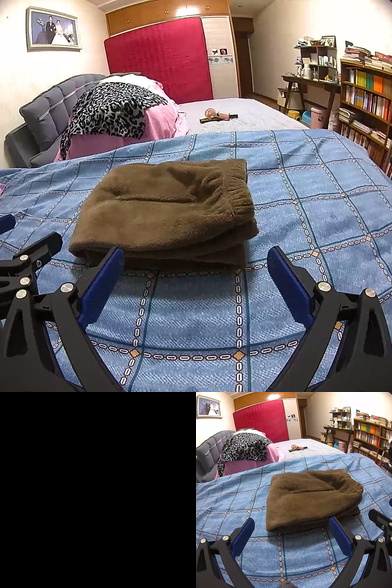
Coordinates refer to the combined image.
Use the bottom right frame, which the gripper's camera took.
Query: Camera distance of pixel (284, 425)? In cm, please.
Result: The camera is 272.7 cm from pixel (284, 425).
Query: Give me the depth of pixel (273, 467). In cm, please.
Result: I'd estimate 53.6 cm.
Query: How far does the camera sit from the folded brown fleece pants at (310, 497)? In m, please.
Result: Around 0.263 m.
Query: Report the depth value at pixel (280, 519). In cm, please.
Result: It's about 22.4 cm away.
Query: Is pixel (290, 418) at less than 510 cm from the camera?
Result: Yes
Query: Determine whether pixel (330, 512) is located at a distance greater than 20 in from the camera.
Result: No
